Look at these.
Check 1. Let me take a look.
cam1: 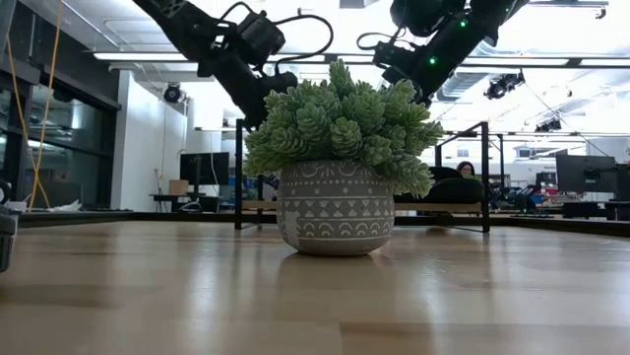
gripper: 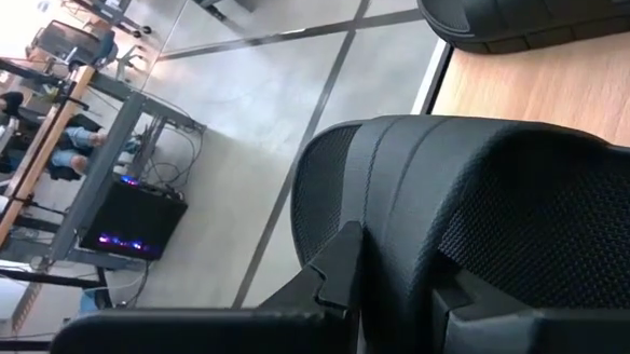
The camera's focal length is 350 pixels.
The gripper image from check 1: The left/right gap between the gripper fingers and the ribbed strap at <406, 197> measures 0.4 cm right.
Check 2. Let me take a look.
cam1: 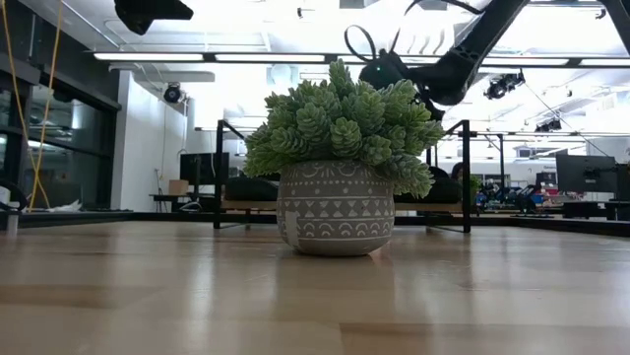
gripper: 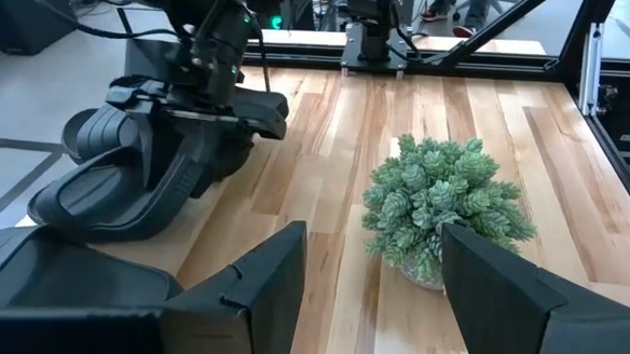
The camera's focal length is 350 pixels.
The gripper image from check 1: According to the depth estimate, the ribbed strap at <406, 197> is 8.1 cm from the camera.
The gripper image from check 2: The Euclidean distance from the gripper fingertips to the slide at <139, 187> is 36.2 cm.
